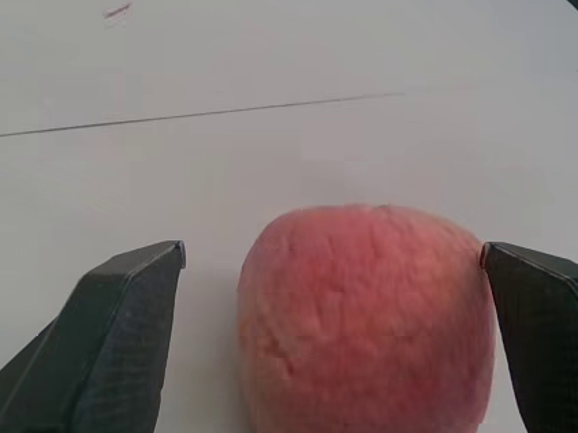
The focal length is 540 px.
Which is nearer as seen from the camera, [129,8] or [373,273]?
[373,273]

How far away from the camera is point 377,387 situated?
88 millimetres

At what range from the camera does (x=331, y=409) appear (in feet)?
0.291

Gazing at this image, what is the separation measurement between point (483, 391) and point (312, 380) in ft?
0.106

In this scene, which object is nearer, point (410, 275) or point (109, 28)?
point (410, 275)

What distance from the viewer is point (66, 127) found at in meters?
0.188

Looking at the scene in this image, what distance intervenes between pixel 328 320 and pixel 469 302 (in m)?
0.025

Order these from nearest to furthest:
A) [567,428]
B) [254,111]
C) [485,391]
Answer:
[567,428] < [485,391] < [254,111]

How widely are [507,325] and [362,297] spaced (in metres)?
0.023

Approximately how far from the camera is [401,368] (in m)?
0.088

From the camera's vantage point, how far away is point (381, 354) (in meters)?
0.088

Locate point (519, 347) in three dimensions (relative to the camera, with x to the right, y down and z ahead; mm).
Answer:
(35, 20, 82)

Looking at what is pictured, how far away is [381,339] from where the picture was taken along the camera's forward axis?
0.289 feet

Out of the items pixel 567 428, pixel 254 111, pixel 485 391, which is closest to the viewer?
pixel 567 428

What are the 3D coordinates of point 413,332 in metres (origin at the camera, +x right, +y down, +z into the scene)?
(0.021, 0.019, 0.089)

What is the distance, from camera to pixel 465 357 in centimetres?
9.2

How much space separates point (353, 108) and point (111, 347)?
0.525 feet

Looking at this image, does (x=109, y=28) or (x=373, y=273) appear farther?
(x=109, y=28)

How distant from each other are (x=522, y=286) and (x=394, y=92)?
0.147 meters

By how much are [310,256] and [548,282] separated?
1.51 inches

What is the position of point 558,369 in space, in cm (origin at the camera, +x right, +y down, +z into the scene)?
(3.6, 2.1, 7.2)

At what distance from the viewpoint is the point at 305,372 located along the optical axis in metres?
0.089

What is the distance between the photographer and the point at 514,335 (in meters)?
0.084
